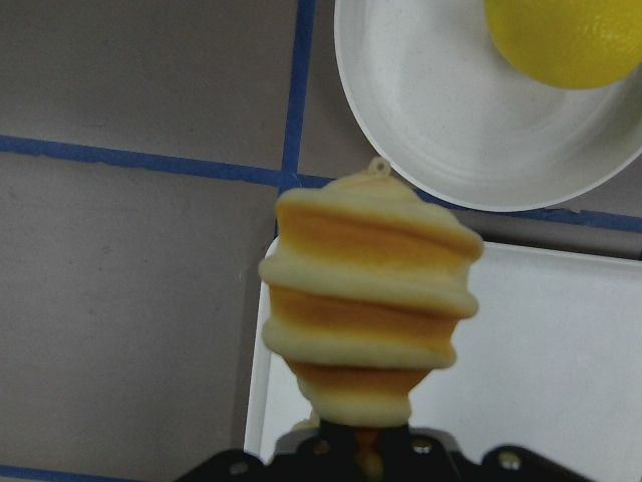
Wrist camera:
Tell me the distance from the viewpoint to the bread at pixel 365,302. The bread at pixel 365,302 sits about 5.0 in away.
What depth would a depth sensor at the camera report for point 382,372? Somewhere near 5.0 in.
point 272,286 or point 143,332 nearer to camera Point 272,286 is closest.
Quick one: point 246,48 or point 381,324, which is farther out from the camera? The more distant is point 246,48.
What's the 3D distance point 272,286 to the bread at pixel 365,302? That's roughly 1.1 in.
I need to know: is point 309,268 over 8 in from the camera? no
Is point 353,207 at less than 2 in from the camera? no
